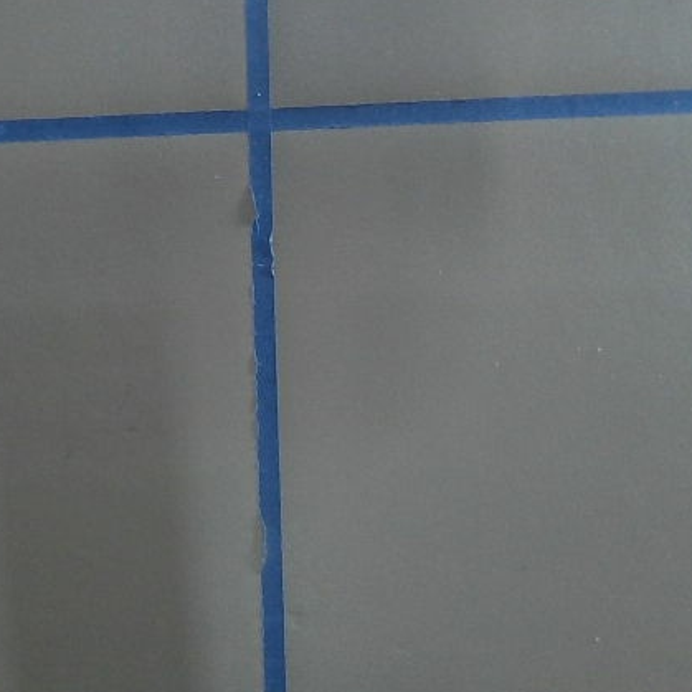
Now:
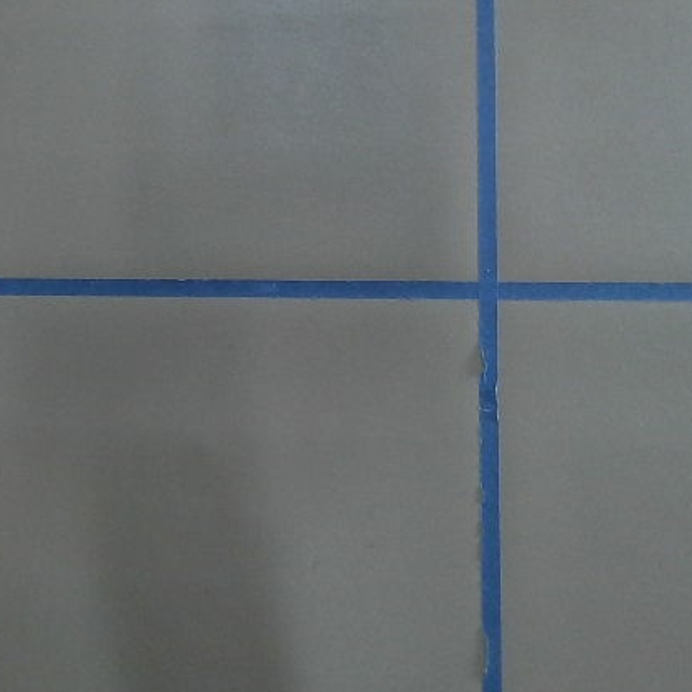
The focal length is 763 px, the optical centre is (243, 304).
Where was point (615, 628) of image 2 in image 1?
[409, 507]
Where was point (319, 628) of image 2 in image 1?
[76, 524]
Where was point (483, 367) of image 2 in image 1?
[255, 214]
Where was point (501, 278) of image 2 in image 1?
[274, 104]
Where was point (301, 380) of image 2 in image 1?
[41, 241]
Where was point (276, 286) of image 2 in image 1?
[6, 128]
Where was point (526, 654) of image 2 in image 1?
[309, 541]
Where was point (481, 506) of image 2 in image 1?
[255, 377]
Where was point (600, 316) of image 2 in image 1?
[392, 145]
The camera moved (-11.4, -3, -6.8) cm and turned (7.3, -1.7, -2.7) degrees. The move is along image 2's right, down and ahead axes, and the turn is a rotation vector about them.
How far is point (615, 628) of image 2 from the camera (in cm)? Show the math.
Same point in image 1: (409, 507)
Lens distortion: small
With the camera's turn undone = (409, 507) rotated by (-7.3, 1.7, 2.7) degrees = (428, 626)
Parallax in x = 428 - 615 = -187 px
Pixels from centre = 428 - 243 = 185 px
Depth = (focal length × move right - pixels from centre × move ahead) / parallax = (763 × (-11.4) - 185 × (-6.8)) / (-187) = (-8698.2 - (-1258)) / (-187) = -7440.2 / (-187) = 39.8 cm
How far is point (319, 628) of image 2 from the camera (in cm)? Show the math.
Same point in image 1: (76, 524)
Lens distortion: small
With the camera's turn undone = (76, 524) rotated by (-7.3, 1.7, 2.7) degrees = (80, 624)
Parallax in x = 80 - 319 = -239 px
Pixels from centre = 80 - 243 = -163 px
Depth = (focal length × move right - pixels from centre × move ahead) / parallax = (763 × (-11.4) - (-163) × (-6.8)) / (-239) = (-8698.2 - 1108.4) / (-239) = -9806.6 / (-239) = 41.0 cm
